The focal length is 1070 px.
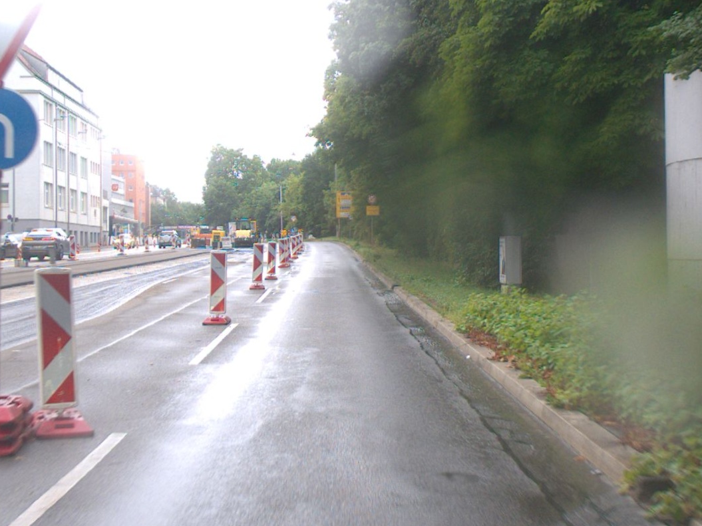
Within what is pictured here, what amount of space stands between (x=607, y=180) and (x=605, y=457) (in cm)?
1308

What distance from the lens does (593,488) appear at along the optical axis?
8.88 meters

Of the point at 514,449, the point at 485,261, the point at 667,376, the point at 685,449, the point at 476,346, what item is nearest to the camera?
the point at 685,449

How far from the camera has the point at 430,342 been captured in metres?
15.5

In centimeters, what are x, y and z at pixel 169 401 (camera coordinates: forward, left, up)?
(1013, 170, -123)

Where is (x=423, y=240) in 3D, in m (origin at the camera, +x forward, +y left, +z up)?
(54.18, -3.66, 1.10)

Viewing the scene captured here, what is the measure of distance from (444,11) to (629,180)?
385 inches

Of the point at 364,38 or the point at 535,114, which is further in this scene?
the point at 364,38

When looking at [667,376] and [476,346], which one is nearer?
[667,376]

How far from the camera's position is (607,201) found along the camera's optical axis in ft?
71.8

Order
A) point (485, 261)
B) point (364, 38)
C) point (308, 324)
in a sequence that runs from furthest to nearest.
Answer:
point (364, 38) > point (485, 261) > point (308, 324)

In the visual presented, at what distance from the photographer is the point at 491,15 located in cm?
2097

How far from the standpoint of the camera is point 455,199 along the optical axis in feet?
93.3

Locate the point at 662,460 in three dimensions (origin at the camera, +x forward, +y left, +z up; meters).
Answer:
(6.24, -1.81, -1.09)

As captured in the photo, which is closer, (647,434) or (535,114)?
(647,434)

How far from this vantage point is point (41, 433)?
8.27 metres

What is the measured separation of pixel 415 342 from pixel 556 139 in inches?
261

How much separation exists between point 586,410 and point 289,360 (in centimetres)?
513

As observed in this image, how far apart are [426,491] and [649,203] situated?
14.6 metres

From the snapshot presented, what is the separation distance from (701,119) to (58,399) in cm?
1155

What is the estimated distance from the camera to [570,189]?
22125 mm

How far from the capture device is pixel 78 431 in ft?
27.3

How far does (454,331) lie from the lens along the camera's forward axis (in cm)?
1618
